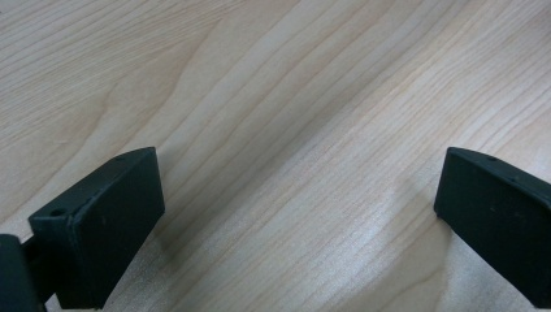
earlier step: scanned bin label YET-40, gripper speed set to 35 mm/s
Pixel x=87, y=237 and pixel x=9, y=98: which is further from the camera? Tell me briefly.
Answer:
Pixel x=9, y=98 is deeper.
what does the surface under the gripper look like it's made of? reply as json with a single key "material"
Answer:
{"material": "wood or wood-look laminate"}
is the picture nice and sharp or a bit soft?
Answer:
it's a bit soft and grainy, though the wood grain lines still show up clearly.
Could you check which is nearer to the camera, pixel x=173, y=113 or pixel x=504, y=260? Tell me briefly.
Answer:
I'd say pixel x=504, y=260.
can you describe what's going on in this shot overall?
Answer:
the camera is looking down at a pale surface with wavy grain lines running diagonally across it. two black gripper fingers poke in from the left and right edges with an open gap between them. nothing is being held, and the space between the fingers is empty.
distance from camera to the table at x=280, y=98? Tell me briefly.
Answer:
Somewhere near 11.4 centimetres.
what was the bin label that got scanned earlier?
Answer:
the scanned bin label was YET-40.
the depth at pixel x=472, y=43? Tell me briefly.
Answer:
Maybe 12.5 centimetres.
